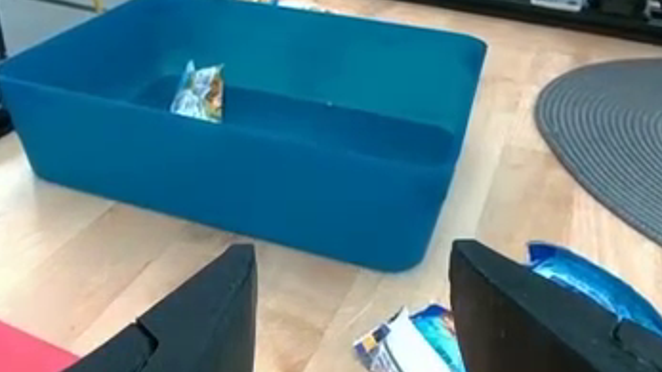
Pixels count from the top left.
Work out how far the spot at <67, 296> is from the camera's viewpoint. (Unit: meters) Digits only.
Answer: 0.277
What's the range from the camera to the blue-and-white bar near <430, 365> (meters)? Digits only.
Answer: 0.238
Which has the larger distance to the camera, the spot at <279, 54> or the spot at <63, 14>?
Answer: spot at <63, 14>
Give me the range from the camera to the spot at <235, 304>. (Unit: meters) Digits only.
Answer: 0.083
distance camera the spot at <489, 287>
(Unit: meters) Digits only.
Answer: 0.091
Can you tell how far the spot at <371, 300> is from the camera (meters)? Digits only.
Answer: 0.294
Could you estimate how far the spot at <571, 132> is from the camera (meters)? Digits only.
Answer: 0.436
